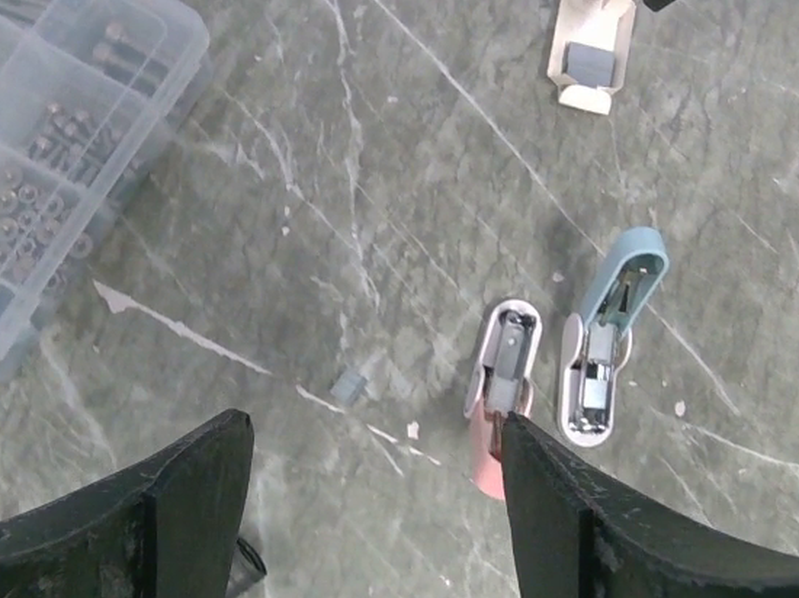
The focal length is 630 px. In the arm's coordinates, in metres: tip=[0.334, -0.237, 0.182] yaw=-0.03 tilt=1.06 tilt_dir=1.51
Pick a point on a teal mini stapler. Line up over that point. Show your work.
Teal mini stapler: pixel (596, 338)
Going straight down, the gripper lands at: (367, 438)
Gap right in the image ≈ 0.112 m
Gap up in the image ≈ 0.050 m
Image right, in the arm's axes = (cos(yaw), sin(yaw)) = (cos(-0.03), sin(-0.03)) = (1.000, -0.030)
Image up, in the arm's axes = (-sin(yaw), cos(yaw)) = (0.030, 1.000)
Move = gap right * image right + gap up * image up = 0.112 * (1.000, -0.030) + 0.050 * (0.030, 1.000) = (0.114, 0.047) m
Goal = tip + move = (0.334, -0.237) + (0.114, 0.047) = (0.448, -0.190) m
Distance to move = sqrt(0.114^2 + 0.047^2) = 0.123 m
Lined up already (within 0.02 m)? 0.123 >= 0.02, so no
